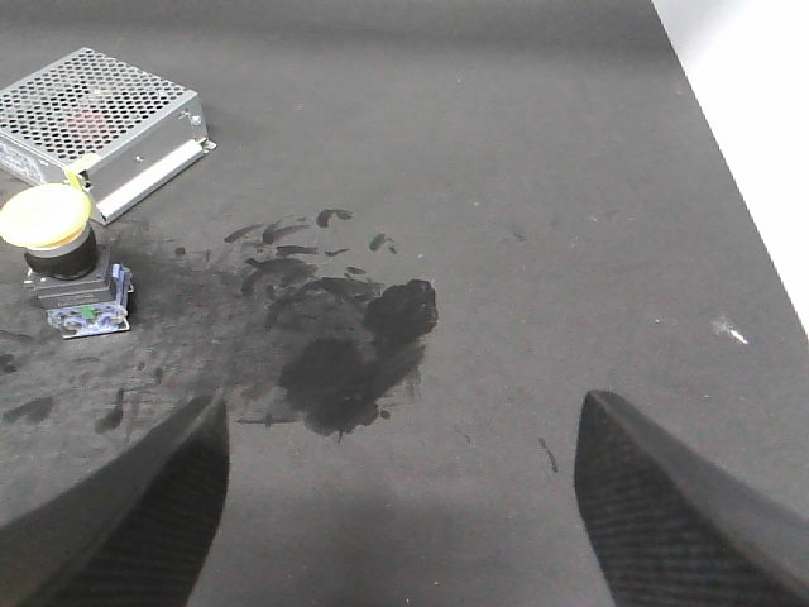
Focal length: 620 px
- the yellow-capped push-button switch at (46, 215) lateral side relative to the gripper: left
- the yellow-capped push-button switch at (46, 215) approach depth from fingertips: 17 cm
